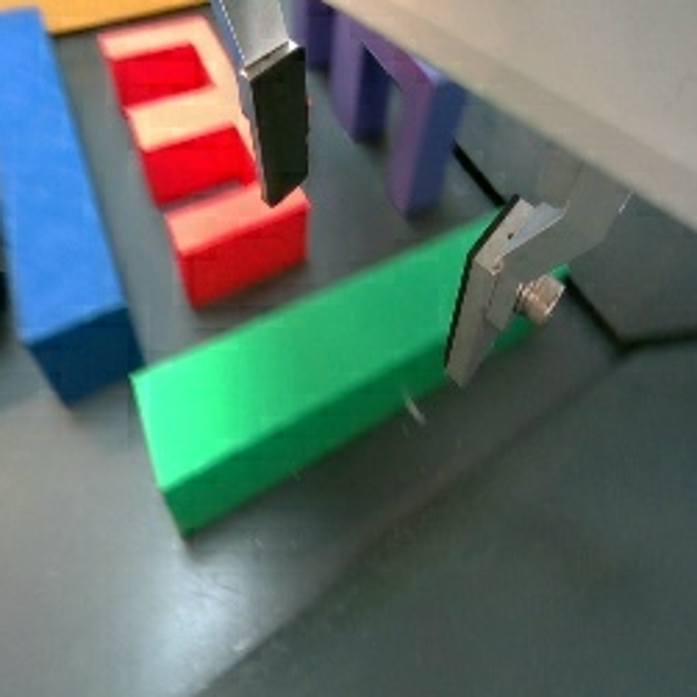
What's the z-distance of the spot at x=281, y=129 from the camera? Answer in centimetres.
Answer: Approximately 14.9 centimetres
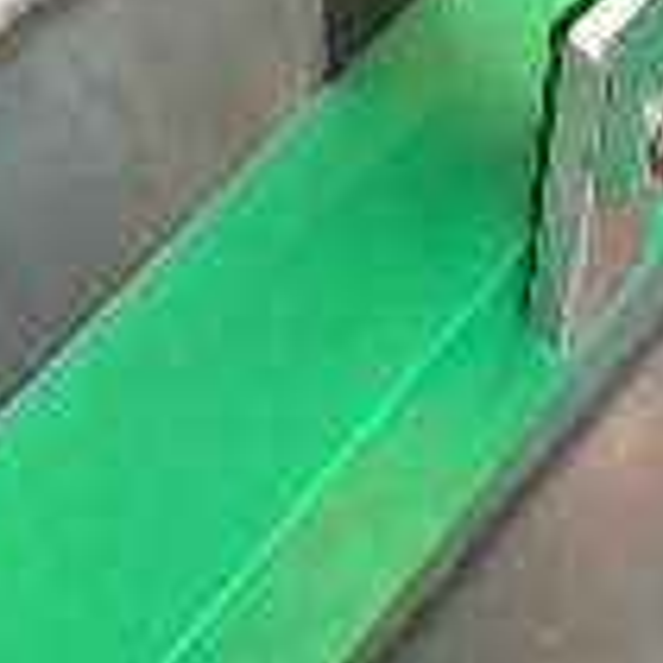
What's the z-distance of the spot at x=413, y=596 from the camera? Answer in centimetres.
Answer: Approximately 36.4 centimetres
